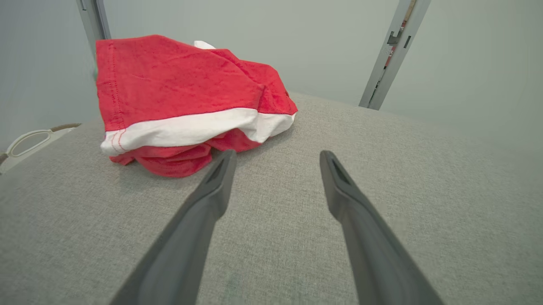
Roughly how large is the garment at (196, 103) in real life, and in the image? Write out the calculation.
True size: about 21.4 cm
Opposite edges: (99, 110), (290, 97)
Apparent size = sqrt((290 - 99)^2 + (110 - 97)^2) = 191 px
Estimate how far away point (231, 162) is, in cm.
9.7
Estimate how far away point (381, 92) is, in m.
0.70
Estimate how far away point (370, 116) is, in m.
0.40
